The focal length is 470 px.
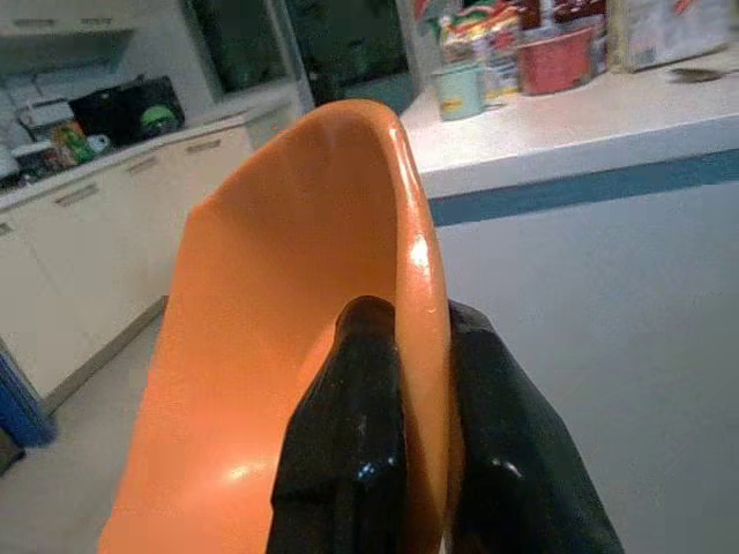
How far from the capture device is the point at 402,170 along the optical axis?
8.9cm

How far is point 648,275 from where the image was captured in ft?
1.733

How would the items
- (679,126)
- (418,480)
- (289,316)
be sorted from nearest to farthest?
(418,480) → (289,316) → (679,126)

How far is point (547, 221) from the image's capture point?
0.524m

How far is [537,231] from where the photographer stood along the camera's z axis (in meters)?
0.533

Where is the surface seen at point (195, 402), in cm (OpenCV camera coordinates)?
(-7.5, 5.3, 19.7)

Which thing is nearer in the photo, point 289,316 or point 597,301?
point 289,316

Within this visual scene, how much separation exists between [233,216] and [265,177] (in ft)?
0.098

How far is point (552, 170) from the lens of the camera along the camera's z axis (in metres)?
0.483

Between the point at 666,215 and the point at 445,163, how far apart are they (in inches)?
9.46

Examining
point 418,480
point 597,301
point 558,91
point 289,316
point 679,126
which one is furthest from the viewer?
point 558,91

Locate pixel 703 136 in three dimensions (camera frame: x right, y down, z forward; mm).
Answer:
(312, -132, 439)

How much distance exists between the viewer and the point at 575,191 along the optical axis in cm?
50.1

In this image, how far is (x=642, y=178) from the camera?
0.479 m

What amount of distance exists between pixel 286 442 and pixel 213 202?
144mm

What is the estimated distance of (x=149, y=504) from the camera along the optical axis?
0.582 feet

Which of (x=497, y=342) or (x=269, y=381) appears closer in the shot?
(x=497, y=342)

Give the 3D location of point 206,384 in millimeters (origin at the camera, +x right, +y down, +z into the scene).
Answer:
(-71, 46, 198)

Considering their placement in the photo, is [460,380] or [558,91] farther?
[558,91]

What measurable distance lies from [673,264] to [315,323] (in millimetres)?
489

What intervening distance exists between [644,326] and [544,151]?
0.836 ft

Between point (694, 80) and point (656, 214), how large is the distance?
8.17 inches

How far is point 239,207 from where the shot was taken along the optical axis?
182 millimetres
